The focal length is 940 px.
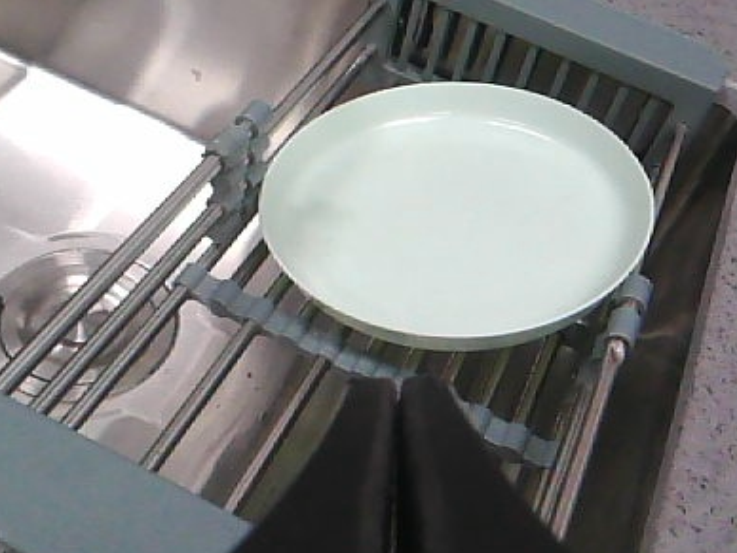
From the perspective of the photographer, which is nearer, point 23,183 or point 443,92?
point 443,92

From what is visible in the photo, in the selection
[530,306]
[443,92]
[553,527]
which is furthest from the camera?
[443,92]

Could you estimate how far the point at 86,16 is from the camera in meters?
0.629

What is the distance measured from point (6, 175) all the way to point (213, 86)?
0.144 metres

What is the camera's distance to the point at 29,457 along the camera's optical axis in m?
0.278

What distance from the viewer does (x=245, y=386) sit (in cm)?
41.4

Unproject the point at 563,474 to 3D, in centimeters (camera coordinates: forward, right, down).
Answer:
(33.6, 6.9, 6.9)

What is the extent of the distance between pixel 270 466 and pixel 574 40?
0.264 m

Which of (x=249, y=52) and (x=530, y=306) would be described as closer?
(x=530, y=306)

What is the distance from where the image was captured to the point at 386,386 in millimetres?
115

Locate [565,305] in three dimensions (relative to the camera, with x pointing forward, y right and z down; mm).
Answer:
(398, 83, 12)

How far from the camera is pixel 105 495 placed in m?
0.274

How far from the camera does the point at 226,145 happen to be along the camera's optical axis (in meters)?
0.385

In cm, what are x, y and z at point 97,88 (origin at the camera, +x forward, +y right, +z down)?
(66.7, -19.0, -13.3)

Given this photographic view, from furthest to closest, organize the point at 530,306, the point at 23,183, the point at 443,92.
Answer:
1. the point at 23,183
2. the point at 443,92
3. the point at 530,306

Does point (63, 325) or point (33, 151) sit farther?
point (33, 151)

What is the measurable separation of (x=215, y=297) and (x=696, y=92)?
10.23 inches

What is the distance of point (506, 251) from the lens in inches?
17.03

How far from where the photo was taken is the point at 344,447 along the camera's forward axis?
9.8 cm

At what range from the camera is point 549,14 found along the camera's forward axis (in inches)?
19.03

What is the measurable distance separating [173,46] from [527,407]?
0.352 m

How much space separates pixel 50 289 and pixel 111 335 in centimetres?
23.2

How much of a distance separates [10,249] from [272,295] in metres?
0.237
